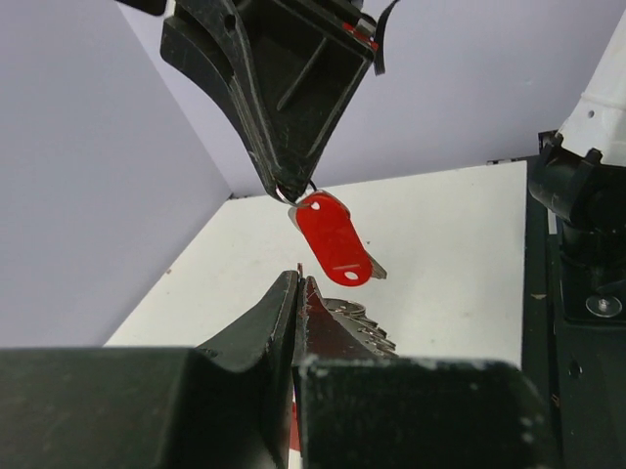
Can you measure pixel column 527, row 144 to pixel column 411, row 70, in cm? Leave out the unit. 25
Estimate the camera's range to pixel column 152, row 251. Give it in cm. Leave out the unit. 85
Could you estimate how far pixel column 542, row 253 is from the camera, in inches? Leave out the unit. 20
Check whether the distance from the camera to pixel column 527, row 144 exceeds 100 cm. No.
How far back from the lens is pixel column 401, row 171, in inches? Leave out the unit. 33
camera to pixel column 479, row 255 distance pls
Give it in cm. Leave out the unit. 54
